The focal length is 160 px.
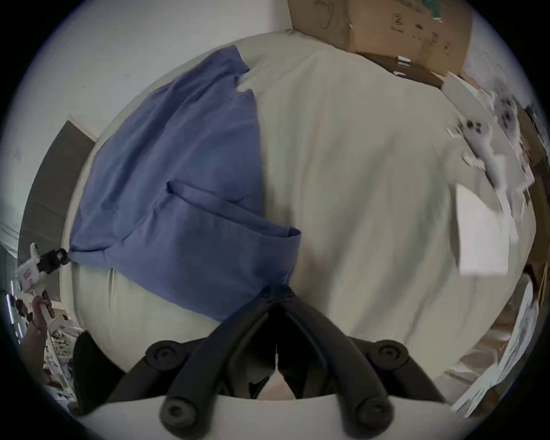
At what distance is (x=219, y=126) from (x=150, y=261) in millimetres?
160

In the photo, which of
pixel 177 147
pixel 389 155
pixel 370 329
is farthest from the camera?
pixel 177 147

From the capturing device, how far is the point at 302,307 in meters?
0.08

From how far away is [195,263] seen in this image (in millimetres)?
120

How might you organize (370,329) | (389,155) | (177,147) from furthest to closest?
(177,147), (389,155), (370,329)

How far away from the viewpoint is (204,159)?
5.85 inches

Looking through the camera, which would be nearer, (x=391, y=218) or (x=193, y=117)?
(x=391, y=218)

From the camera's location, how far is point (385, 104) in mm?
134

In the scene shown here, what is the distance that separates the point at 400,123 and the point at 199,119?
23.8 centimetres

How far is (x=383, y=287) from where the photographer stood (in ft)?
0.28

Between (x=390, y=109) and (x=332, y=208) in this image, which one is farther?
(x=390, y=109)

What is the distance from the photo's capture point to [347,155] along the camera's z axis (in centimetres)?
12.0

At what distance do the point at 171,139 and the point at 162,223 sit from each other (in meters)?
0.11

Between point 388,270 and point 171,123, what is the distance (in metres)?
0.30

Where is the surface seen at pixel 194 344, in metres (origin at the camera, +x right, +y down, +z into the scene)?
(-0.035, 0.054, 0.051)

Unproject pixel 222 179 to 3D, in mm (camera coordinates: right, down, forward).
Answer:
(-47, -36, 138)

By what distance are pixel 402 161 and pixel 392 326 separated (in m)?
0.13

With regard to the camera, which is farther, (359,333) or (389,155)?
(389,155)

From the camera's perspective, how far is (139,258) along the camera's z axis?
0.13 meters

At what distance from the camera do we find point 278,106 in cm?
15.5

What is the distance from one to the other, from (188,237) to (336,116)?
0.595ft

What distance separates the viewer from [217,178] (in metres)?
0.14

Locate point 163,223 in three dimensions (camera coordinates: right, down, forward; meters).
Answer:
(-0.106, 0.003, 0.132)
